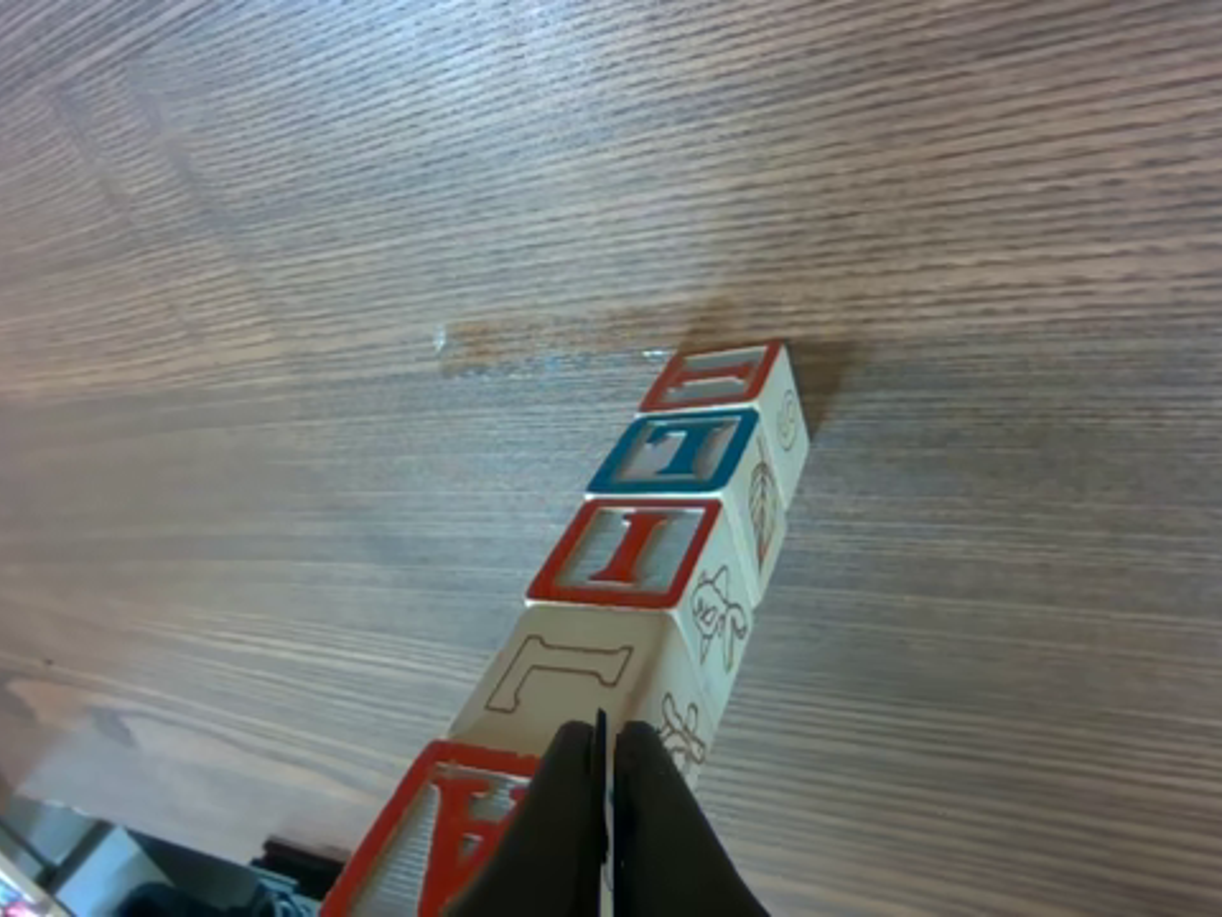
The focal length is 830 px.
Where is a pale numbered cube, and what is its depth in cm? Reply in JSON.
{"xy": [737, 378], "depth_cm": 18.7}
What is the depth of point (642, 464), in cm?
17.0
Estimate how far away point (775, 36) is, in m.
0.160
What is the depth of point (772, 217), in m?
0.181
